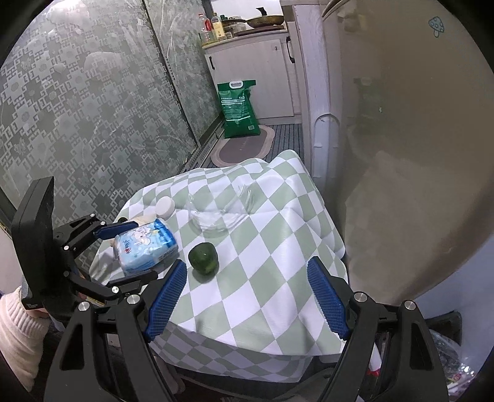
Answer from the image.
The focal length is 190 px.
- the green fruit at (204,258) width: 0.027 metres
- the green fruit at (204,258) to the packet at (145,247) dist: 0.078 metres
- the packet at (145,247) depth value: 0.189 metres
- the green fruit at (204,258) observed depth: 0.167 metres
